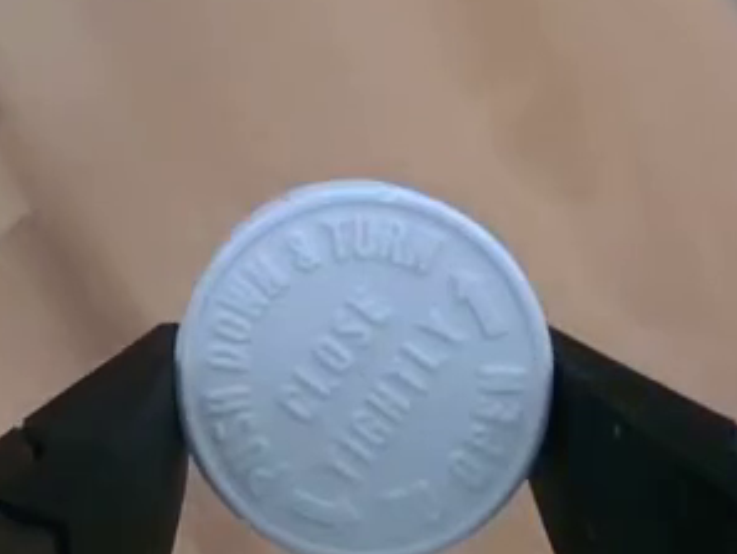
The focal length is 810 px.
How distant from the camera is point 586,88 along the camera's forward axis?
0.237 meters

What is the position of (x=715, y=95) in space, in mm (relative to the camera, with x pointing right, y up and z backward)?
(97, 52, -236)

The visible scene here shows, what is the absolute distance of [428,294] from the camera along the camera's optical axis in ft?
0.304

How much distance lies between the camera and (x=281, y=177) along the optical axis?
0.237m

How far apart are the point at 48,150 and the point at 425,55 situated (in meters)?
0.119

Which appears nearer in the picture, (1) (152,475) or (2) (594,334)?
(1) (152,475)

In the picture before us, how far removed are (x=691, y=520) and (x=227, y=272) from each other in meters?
0.052

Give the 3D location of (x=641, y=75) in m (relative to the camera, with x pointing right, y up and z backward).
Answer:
(0.077, 0.058, -0.236)

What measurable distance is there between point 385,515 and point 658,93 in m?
0.183

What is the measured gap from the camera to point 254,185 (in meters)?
0.238

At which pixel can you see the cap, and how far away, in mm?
(363, 368), 92 mm

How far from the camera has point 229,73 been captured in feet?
0.785

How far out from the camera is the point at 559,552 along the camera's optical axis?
0.321ft

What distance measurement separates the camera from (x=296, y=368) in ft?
0.301

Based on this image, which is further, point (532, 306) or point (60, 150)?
point (60, 150)

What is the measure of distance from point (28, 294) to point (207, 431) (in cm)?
33.0

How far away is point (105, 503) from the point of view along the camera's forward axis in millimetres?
68
